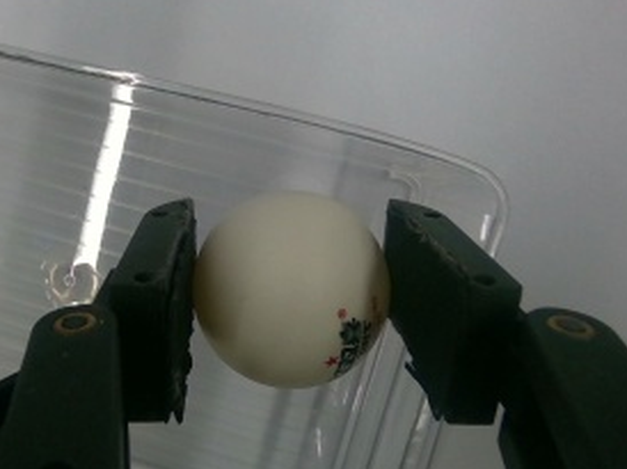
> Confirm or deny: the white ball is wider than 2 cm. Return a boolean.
True
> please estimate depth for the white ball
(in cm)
About 7.6 cm.
